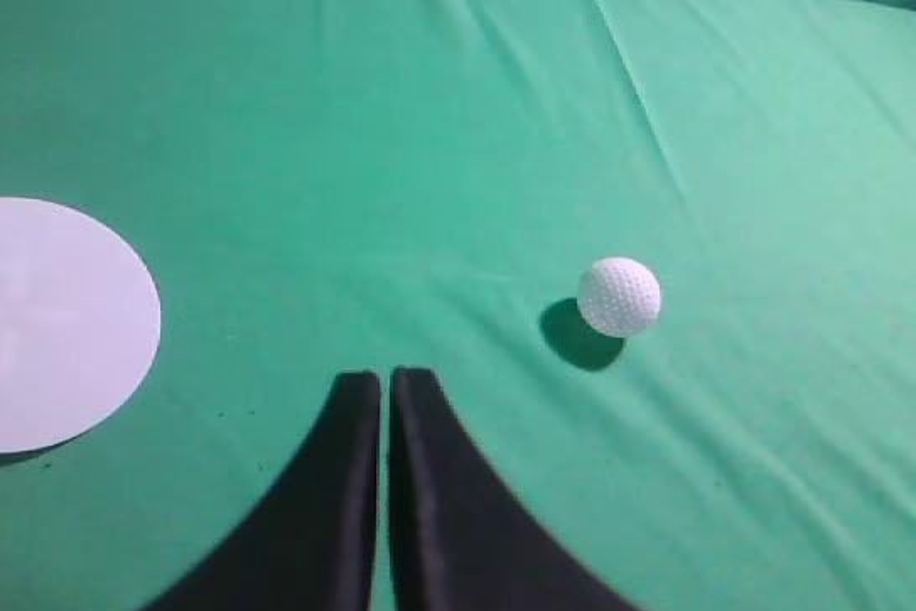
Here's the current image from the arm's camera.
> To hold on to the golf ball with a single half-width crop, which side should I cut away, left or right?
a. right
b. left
b
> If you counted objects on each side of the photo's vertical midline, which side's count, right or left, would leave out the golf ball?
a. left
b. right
a
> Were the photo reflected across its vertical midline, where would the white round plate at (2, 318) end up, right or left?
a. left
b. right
b
